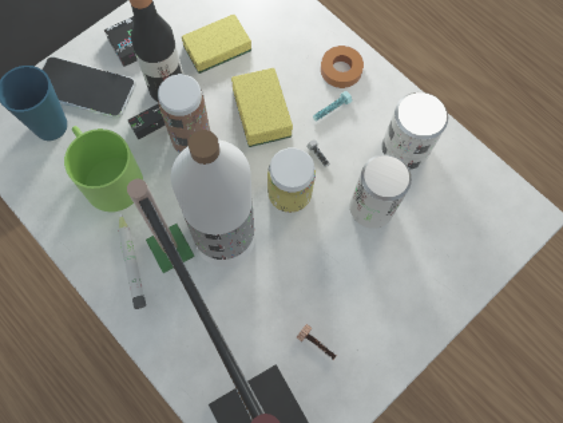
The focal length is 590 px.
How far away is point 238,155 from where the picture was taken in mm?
639

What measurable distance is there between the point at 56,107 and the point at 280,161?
1.122 feet

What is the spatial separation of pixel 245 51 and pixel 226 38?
0.125ft

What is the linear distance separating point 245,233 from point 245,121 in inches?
8.36

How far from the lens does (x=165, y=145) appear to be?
916 mm

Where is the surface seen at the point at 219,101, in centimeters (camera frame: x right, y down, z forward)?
(-9.9, -17.8, 94.4)

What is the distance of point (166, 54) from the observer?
0.825 m

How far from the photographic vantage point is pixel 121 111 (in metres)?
0.925

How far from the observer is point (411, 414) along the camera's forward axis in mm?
1442

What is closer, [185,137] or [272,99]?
[185,137]

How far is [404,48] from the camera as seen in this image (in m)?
1.791

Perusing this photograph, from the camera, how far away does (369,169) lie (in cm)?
77.6

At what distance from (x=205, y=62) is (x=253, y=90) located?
0.322 ft

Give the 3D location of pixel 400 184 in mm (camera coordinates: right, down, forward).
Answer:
(153, -36, 770)

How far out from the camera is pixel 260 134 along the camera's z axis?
88.6 centimetres

